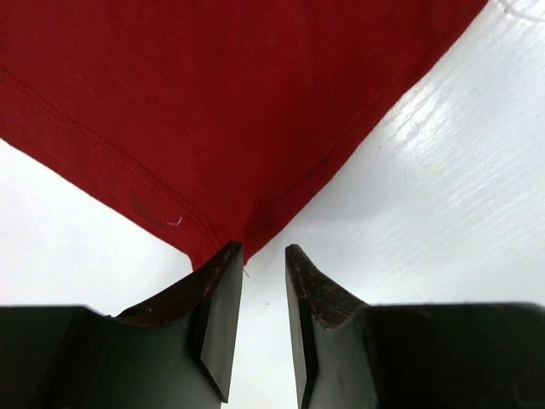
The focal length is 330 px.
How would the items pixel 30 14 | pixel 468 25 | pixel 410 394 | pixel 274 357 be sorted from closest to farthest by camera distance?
pixel 410 394
pixel 468 25
pixel 30 14
pixel 274 357

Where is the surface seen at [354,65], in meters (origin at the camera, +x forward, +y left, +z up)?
(0.122, -0.029, 0.053)

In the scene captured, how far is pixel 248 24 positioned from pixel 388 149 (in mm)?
73

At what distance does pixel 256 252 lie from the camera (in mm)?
178

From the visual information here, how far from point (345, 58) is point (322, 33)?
0.012 meters

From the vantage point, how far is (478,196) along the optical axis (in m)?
0.138

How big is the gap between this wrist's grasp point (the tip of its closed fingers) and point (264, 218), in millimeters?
19

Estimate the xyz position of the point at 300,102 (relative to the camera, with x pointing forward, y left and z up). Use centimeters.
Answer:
(13.3, -1.0, 4.3)

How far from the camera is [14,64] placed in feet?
0.482

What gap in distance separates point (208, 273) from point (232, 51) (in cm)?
8.4

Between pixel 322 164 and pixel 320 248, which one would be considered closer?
pixel 322 164

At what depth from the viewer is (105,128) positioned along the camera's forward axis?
0.155 m

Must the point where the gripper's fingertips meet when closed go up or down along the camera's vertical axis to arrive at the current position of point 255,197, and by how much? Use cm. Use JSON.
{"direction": "up", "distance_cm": 2.2}

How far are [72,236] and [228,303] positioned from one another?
140mm

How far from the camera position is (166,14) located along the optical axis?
124 mm

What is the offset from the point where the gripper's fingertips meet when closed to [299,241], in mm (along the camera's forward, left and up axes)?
(20, -18, 0)

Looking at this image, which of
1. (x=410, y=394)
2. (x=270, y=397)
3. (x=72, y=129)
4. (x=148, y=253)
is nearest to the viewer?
(x=410, y=394)

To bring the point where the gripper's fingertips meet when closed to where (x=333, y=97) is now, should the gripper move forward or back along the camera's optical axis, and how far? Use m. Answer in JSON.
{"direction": "back", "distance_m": 0.020}

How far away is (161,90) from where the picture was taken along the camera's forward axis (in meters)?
0.140

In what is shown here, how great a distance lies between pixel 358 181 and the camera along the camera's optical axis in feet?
0.479

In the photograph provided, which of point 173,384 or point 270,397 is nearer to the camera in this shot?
point 173,384

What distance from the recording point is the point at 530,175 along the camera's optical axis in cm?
13.0

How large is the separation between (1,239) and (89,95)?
0.451 ft

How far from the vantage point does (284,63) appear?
126 millimetres

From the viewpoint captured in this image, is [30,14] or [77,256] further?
[77,256]

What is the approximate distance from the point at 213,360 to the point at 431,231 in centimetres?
11.3

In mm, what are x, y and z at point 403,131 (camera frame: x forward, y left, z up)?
(132, -51, 31)
